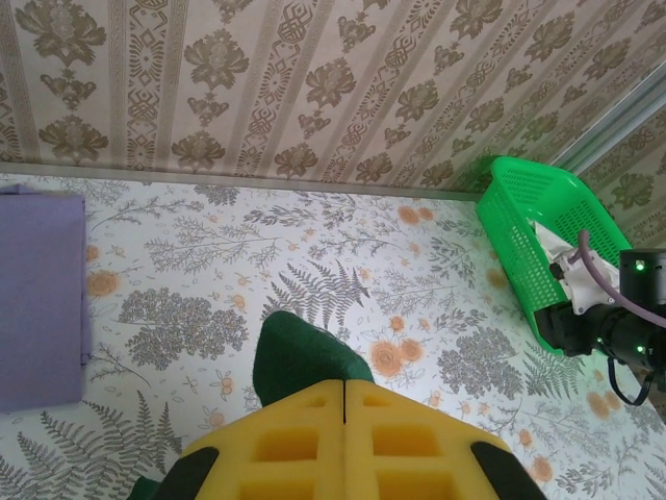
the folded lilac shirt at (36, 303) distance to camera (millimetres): 368
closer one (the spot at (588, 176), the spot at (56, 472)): spot at (56, 472)
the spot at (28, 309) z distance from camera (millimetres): 363
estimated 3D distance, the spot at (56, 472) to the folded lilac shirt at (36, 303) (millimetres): 146
